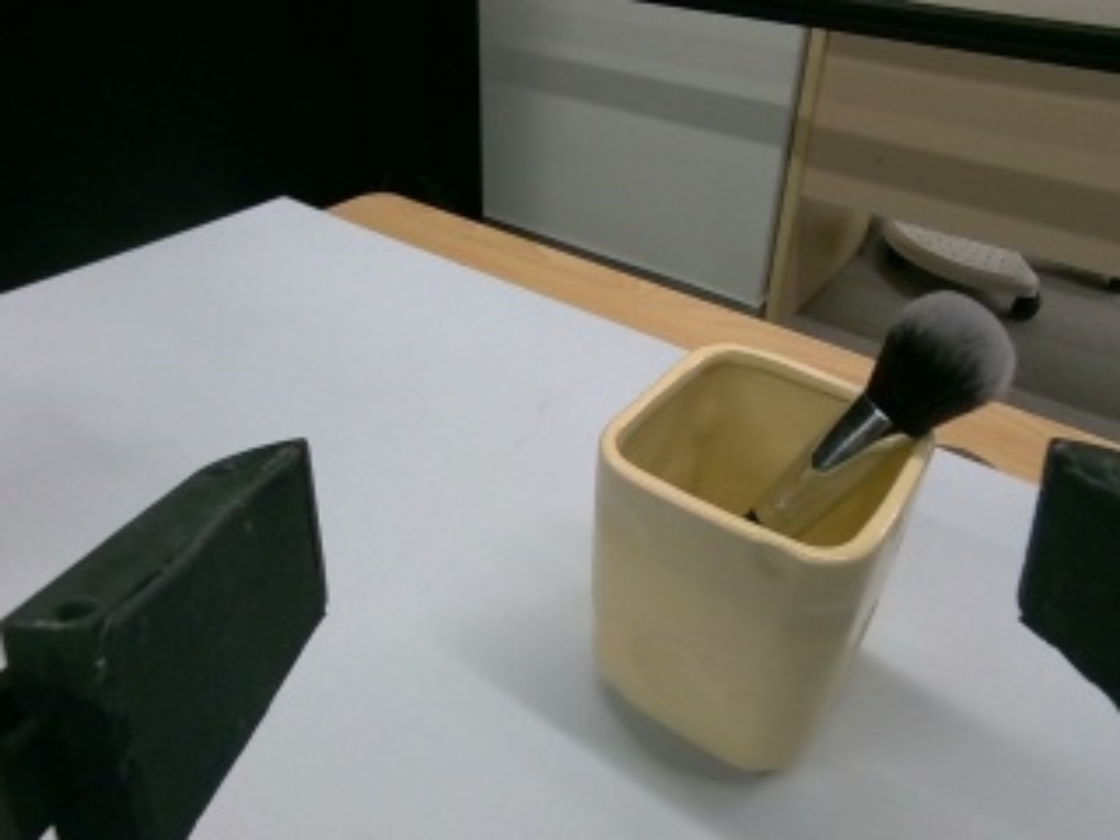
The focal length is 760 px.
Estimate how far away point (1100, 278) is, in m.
1.902
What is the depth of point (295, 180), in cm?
157.7
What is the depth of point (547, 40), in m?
1.621
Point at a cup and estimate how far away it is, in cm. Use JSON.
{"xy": [750, 561], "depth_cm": 19.2}
